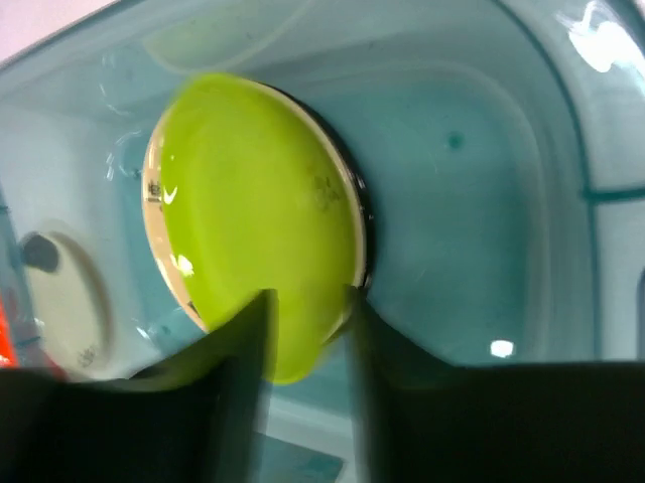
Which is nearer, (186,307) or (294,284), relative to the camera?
(294,284)

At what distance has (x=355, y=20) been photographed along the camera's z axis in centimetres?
18.3

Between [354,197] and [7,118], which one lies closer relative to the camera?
[354,197]

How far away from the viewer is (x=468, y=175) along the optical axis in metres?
0.17

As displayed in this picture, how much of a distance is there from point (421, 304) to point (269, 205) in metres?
0.09

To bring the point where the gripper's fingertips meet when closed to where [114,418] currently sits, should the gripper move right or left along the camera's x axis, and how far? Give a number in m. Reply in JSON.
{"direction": "left", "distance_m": 0.017}

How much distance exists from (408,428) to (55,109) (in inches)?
15.83

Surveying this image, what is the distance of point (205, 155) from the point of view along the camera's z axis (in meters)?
0.20

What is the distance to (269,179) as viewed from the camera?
0.598ft

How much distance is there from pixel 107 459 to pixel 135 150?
0.29 meters

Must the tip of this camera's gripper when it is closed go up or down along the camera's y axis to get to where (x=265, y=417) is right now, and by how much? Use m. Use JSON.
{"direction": "down", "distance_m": 0.102}

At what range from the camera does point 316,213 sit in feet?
0.57

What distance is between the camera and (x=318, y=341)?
0.600 ft

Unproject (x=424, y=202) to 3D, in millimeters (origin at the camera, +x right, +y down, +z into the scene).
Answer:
(47, -19, 186)

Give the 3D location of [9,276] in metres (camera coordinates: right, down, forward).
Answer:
(-0.226, 0.023, 0.282)

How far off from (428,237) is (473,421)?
0.535 feet

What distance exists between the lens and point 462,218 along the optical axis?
0.18 meters

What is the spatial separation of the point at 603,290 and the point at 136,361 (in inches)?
14.24

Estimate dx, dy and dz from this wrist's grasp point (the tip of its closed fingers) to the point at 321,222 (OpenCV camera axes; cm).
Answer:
(0.4, -2.9, 2.4)

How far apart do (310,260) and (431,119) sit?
0.08 meters

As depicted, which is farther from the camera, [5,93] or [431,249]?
[5,93]

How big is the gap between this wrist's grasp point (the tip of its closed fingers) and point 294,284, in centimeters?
3.9

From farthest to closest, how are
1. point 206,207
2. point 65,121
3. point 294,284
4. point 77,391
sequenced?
point 65,121, point 206,207, point 294,284, point 77,391

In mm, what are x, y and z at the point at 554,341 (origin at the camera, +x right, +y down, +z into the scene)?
(99, 42, 169)

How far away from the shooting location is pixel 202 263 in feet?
0.73

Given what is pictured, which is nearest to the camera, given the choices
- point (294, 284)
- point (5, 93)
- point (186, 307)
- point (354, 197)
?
point (354, 197)

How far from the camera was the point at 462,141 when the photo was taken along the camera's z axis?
0.559 feet
